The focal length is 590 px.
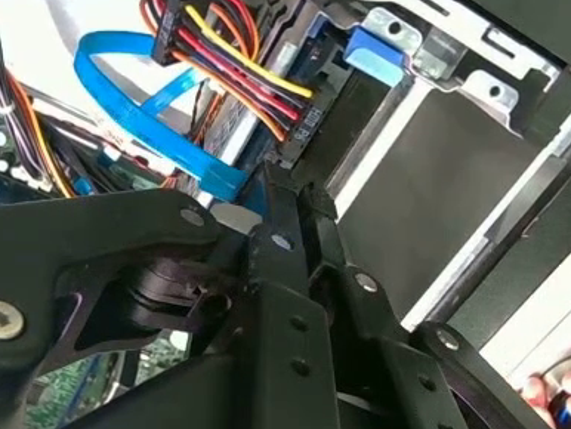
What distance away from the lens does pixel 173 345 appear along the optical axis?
387 mm

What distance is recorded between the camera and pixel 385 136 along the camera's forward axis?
7.23 inches

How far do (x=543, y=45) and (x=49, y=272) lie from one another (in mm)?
135

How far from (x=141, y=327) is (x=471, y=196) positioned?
14.6cm

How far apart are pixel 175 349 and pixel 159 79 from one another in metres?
0.179

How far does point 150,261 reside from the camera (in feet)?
0.345

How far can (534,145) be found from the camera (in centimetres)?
17.3

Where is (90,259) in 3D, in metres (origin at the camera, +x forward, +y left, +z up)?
(0.089, 0.030, -0.007)

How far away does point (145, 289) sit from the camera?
0.110 metres

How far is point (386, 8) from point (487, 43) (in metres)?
0.028

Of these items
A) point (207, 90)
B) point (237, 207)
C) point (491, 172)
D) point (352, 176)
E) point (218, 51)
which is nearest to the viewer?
point (237, 207)

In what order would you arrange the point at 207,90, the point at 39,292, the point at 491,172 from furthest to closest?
the point at 207,90 > the point at 491,172 > the point at 39,292

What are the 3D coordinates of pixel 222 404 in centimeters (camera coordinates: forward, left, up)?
(8.0, 0.9, -2.6)

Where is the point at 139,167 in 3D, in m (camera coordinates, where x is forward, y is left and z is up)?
(0.286, 0.072, 0.023)

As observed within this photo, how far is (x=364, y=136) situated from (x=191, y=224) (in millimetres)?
88

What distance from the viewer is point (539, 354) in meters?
0.443

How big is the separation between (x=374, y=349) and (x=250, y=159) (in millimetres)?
100

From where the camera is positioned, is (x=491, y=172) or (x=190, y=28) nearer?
(x=190, y=28)

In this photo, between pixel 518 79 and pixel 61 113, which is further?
pixel 61 113

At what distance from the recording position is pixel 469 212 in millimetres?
209

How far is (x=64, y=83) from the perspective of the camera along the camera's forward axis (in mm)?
318

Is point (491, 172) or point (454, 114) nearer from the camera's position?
point (491, 172)

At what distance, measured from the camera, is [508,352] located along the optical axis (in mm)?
439
